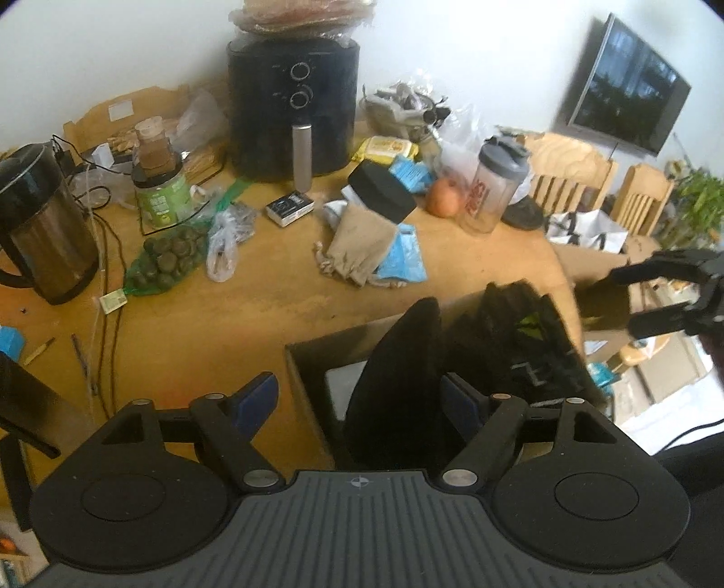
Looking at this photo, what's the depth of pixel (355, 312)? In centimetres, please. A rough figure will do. It's about 47 cm away.
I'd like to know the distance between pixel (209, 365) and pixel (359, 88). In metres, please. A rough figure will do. ~0.83 m
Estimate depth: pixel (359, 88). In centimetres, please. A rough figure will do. Pixel (359, 88) sits about 82 cm away.
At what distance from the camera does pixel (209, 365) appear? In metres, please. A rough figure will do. Looks like 0.40 m.
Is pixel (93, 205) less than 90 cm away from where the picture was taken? yes
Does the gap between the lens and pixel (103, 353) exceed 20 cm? yes
